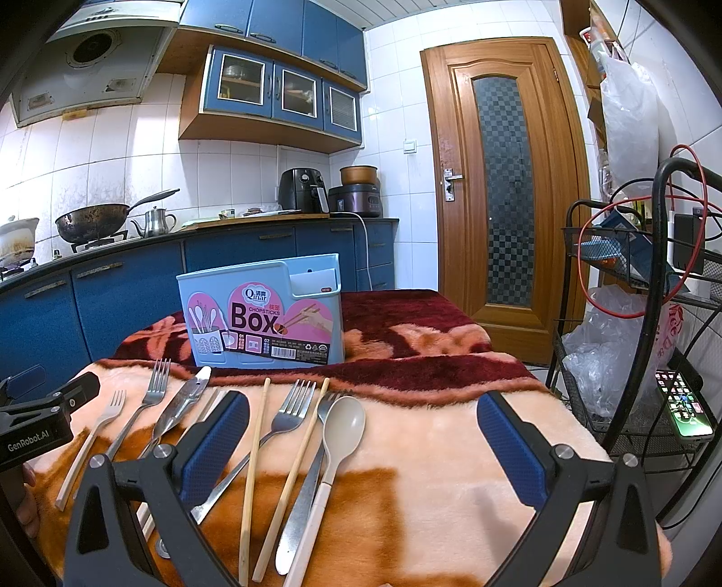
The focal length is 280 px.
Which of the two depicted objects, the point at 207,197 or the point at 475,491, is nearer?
the point at 475,491

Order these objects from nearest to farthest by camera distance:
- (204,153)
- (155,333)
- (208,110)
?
(155,333)
(208,110)
(204,153)

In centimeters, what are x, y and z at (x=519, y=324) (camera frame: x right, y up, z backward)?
(84.1, -6.1, -130.7)

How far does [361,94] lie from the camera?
1.456 meters

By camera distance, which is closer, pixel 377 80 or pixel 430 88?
pixel 430 88

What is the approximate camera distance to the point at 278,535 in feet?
0.335

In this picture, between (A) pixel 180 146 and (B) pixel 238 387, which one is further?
(A) pixel 180 146

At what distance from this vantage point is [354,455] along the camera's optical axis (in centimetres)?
16.1

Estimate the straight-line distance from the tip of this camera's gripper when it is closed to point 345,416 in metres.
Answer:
0.075

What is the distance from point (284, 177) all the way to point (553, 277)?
1.481 metres

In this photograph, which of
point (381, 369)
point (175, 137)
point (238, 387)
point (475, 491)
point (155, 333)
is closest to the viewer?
point (475, 491)

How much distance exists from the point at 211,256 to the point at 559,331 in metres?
0.998

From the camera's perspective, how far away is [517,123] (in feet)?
3.282

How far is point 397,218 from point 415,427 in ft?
5.216

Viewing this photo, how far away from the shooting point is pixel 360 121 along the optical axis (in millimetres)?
1522

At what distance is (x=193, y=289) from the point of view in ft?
0.871

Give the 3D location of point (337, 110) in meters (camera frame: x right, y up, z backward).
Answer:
(-0.149, 1.224, -1.340)

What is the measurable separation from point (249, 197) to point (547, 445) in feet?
5.253

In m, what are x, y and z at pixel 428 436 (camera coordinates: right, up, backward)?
(0.045, -0.084, -0.173)

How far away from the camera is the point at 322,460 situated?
157mm

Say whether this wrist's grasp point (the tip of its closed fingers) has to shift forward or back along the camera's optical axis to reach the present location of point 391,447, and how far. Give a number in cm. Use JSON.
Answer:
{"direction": "forward", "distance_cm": 3.7}

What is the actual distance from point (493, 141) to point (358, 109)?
3.057 ft

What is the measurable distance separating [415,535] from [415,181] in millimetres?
1664

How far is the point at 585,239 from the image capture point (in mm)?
351

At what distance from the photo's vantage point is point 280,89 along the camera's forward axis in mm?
1011

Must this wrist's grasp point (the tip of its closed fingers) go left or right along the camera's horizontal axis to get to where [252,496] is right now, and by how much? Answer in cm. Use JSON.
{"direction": "left", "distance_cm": 6.3}

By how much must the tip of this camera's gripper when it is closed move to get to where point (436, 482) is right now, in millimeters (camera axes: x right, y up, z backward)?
(41, -60, -3)
